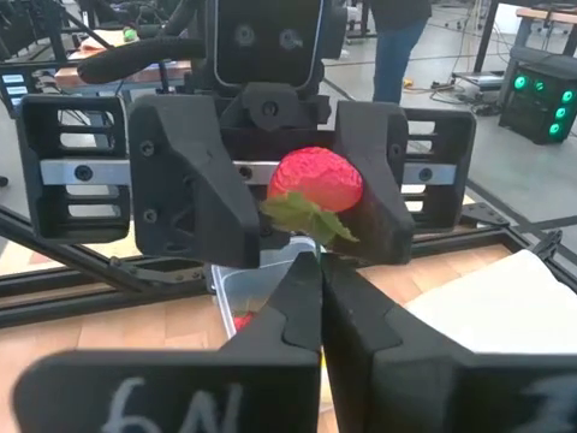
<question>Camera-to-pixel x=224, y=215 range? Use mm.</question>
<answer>103</answer>
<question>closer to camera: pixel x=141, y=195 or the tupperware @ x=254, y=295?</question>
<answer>pixel x=141, y=195</answer>
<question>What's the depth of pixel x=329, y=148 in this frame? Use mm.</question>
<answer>170</answer>
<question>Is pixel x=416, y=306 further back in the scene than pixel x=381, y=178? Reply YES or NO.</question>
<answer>YES</answer>
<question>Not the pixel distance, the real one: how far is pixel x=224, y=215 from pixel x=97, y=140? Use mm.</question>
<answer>84</answer>
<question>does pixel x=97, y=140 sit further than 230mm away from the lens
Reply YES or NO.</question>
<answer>NO</answer>
